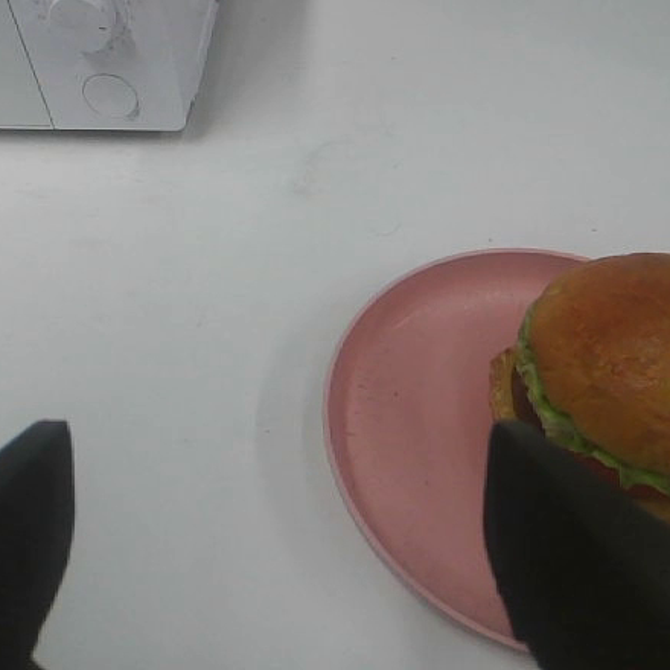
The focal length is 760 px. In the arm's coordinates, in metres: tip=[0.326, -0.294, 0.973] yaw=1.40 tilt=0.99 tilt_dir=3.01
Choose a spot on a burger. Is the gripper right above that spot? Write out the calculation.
Burger: at (649, 349)
Spot straight below the gripper: below the image
Gap right in the image: about 0.131 m
Gap up in the image: about 0.097 m
Image right, in the arm's axes = (cos(yaw), sin(yaw)) = (cos(1.40), sin(1.40)) = (0.170, 0.985)
Image up, in the arm's axes = (-sin(yaw), cos(yaw)) = (-0.985, 0.170)
Move = gap right * image right + gap up * image up = 0.131 * (0.170, 0.985) + 0.097 * (-0.985, 0.170) = (-0.073, 0.146) m
New position = tip + move = (0.326, -0.294) + (-0.073, 0.146) = (0.253, -0.148) m
Distance to move = sqrt((-0.073)^2 + 0.146^2) = 0.163 m
Lined up (within 0.02 m)? 0.163 >= 0.02, so no
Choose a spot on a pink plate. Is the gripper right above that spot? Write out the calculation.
Pink plate: at (421, 396)
Spot straight below the gripper: below the image
Gap right in the image: about 0.064 m
Gap up in the image: about 0.133 m
Image right, in the arm's axes = (cos(yaw), sin(yaw)) = (cos(1.40), sin(1.40)) = (0.170, 0.985)
Image up, in the arm's axes = (-sin(yaw), cos(yaw)) = (-0.985, 0.170)
Move = gap right * image right + gap up * image up = 0.064 * (0.170, 0.985) + 0.133 * (-0.985, 0.170) = (-0.120, 0.086) m
New position = tip + move = (0.326, -0.294) + (-0.120, 0.086) = (0.206, -0.208) m
Distance to move = sqrt((-0.120)^2 + 0.086^2) = 0.148 m
Lined up (within 0.02 m)? 0.148 >= 0.02, so no
